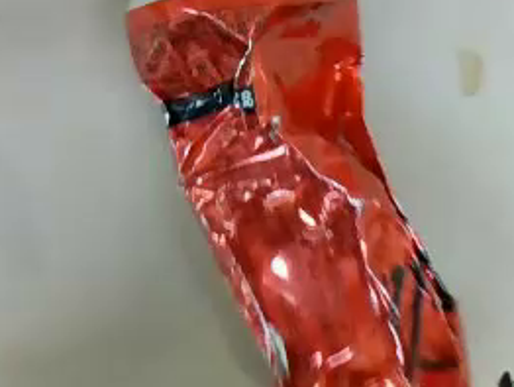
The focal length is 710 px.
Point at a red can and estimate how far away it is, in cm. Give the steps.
Location: (291, 258)
Endpoints: (212, 250), (391, 192)
Size in pixels = √((391 - 212)² + (250 - 192)²) = 188 px
True size ≈ 4.2 cm
Distance = focal length · true size / size in pixels = 710 · 4.2 / 188 = 15.9 cm
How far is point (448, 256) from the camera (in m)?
0.199
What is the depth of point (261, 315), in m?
0.160
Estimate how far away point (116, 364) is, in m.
0.197
